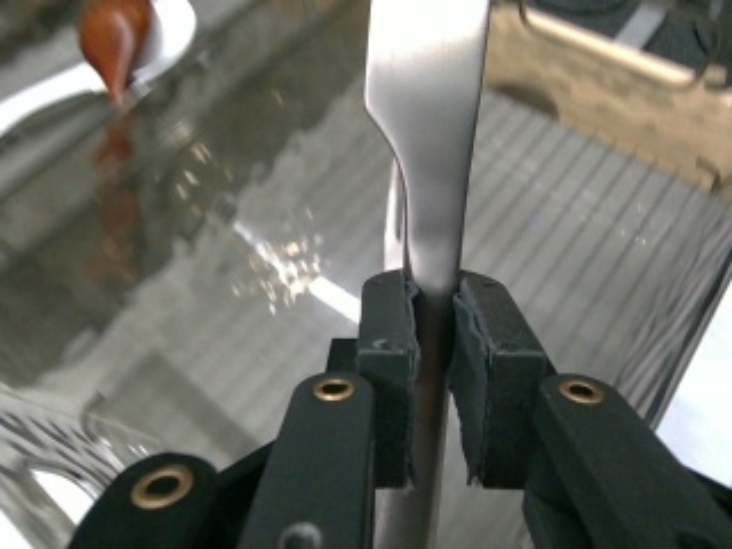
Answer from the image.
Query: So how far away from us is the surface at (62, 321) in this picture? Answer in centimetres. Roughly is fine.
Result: 19
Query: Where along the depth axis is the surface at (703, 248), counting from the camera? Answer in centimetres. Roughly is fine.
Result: 17
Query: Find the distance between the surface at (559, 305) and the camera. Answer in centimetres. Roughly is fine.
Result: 20
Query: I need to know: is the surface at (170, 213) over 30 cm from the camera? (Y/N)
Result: N
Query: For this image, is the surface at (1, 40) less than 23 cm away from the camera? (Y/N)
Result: N
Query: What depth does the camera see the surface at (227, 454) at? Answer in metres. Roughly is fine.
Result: 0.18
